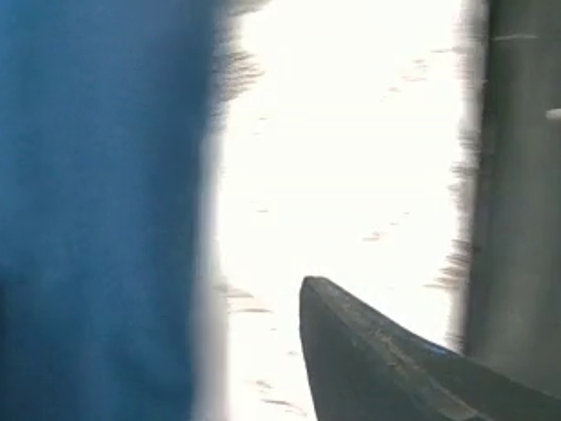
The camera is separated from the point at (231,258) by 7.9 inches.
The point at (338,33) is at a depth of 8.0 inches.
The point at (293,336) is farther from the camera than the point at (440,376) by 4.3 inches.
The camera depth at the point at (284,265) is 8.0 inches.
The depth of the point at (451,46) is 8.3 inches.
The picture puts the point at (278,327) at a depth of 8.0 inches.
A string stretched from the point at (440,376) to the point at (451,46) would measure 5.4 inches.
